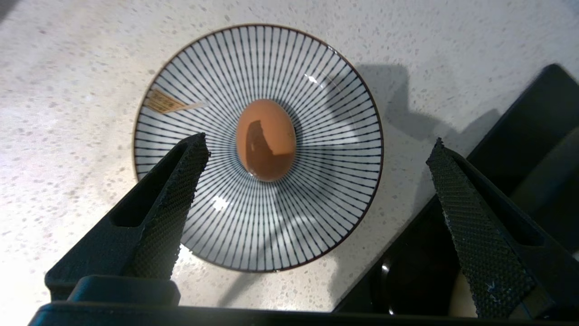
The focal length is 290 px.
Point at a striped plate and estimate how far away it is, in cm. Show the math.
Pixel: (194, 72)
Edge pixels: (188, 44), (334, 247)
Size in the image = sqrt((334 - 188)^2 + (247 - 44)^2) = 250 px
Physical size: about 18.2 cm
Distance = focal length * physical size / size in the image = 290 * 18.2 / 250 = 21.1 cm
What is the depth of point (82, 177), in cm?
22.4
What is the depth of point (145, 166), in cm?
20.6
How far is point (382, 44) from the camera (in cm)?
24.6
